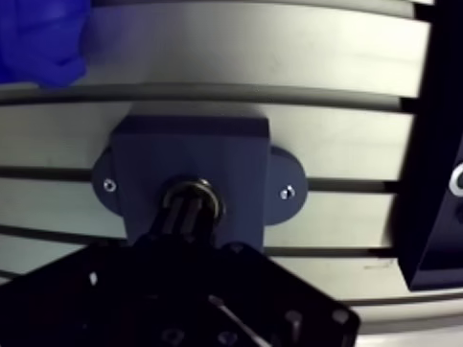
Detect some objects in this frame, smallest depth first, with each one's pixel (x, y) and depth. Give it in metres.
1. metal ring: [201, 184], 0.173 m
2. blue mounting block: [259, 184], 0.176 m
3. black metal bolt: [108, 185], 0.192 m
4. black metal bolt: [288, 193], 0.197 m

